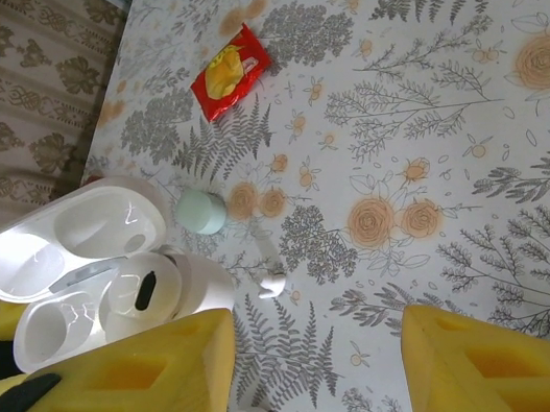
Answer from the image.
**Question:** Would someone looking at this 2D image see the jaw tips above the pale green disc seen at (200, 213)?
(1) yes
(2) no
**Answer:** 2

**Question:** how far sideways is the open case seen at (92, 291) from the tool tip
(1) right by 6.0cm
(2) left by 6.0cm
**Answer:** 2

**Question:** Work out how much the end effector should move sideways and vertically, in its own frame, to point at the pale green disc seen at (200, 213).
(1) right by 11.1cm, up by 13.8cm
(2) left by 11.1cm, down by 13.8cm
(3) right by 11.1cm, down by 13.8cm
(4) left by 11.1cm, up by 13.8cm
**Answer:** 2

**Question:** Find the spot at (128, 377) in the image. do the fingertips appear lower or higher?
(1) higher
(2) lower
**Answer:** 1

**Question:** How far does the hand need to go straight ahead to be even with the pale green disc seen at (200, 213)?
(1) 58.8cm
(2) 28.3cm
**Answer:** 2

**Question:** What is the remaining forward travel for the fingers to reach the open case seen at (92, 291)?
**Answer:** 1.5cm

